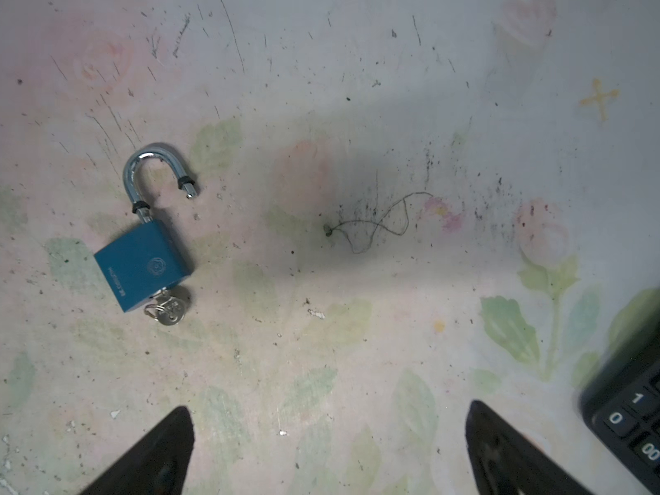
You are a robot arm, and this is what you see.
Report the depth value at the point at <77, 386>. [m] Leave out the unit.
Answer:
0.182
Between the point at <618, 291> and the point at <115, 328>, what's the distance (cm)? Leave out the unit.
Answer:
33.7
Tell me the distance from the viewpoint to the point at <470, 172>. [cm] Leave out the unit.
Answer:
18.8
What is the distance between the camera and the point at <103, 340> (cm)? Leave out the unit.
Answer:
18.3
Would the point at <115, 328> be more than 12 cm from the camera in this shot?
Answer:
yes
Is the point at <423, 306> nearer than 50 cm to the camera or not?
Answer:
yes
